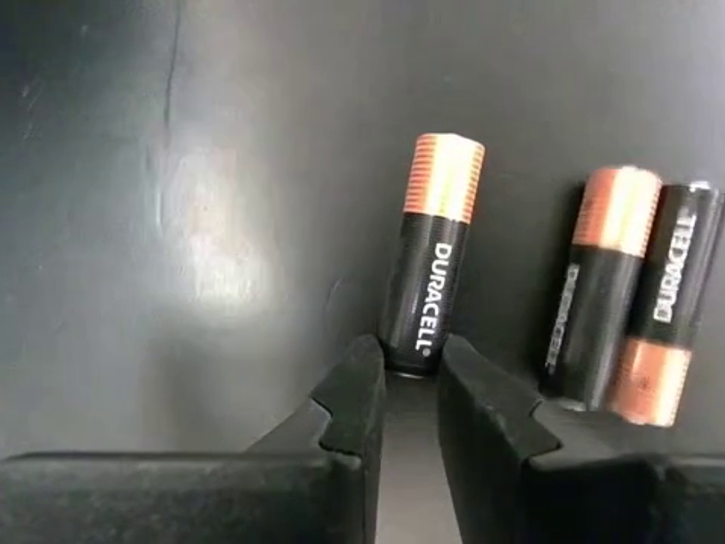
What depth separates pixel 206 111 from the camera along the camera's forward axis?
108mm

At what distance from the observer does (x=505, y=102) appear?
0.109 metres

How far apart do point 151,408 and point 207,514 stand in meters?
0.088

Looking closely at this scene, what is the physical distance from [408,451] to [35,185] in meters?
0.105

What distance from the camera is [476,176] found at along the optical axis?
10.1 centimetres

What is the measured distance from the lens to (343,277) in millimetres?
112

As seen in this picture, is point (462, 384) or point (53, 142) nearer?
point (462, 384)

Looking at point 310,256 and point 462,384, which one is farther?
point 310,256

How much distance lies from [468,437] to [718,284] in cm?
7.9

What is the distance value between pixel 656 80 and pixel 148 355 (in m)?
0.131

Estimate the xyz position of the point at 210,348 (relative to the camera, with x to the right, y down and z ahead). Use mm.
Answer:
(-35, 18, 113)

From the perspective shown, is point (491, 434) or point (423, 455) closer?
point (491, 434)

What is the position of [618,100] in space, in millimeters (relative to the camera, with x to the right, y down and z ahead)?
(57, -38, 109)

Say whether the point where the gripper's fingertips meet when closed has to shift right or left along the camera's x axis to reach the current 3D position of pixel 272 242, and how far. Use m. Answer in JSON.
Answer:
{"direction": "left", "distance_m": 0.030}

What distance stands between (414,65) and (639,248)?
6.1cm

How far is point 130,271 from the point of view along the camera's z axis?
11.1cm

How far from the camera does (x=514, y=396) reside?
7.5 cm

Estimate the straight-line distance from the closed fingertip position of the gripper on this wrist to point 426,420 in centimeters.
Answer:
1.7

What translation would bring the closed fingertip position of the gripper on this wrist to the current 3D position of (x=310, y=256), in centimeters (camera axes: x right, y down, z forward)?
(-2.2, -2.4, 0.2)

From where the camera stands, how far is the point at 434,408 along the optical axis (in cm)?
11.5

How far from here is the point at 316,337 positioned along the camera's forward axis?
0.113m

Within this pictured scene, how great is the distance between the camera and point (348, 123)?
0.109m

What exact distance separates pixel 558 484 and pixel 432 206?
61 millimetres

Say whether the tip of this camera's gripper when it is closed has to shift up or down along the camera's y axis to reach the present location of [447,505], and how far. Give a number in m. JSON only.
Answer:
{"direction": "down", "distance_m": 0.036}

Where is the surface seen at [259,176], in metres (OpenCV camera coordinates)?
(-0.023, -0.021, 0.110)
